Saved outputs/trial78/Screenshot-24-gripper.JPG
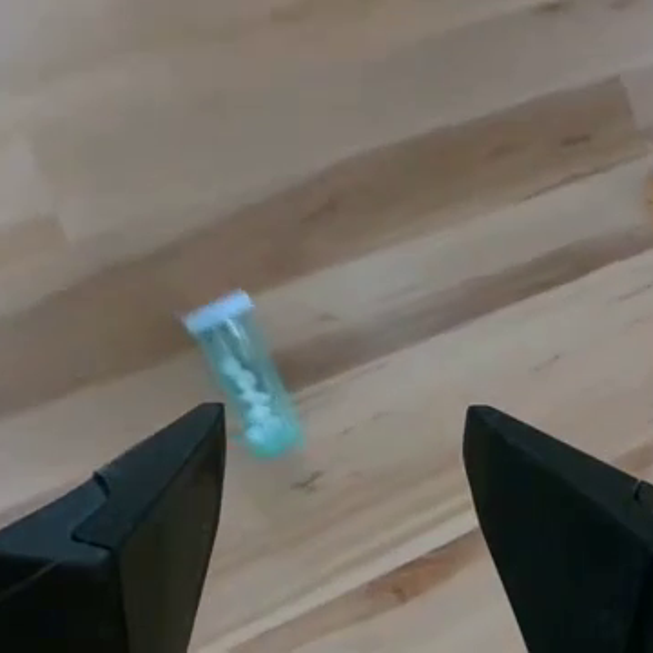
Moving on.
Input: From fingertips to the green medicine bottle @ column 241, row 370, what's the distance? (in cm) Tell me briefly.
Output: 15 cm, roughly.
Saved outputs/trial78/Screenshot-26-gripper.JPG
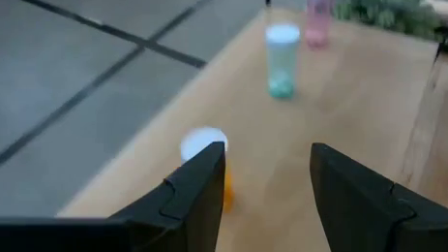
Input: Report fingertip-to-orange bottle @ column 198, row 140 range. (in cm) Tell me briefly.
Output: Estimated at 8 cm.
